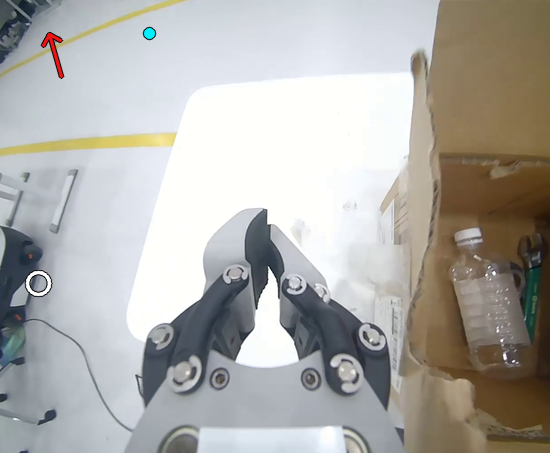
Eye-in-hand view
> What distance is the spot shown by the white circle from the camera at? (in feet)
The camera is separated from the spot shown by the white circle by 4.3 feet.
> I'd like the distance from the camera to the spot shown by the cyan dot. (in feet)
The spot shown by the cyan dot has a depth from the camera of 5.5 feet.
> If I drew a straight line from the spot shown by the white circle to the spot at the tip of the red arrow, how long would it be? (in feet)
Taking depth into account, the spot shown by the white circle and the spot at the tip of the red arrow are 10.8 feet apart.
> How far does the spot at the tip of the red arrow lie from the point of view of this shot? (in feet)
From the viewpoint of this photo, the spot at the tip of the red arrow is 7.6 feet away.
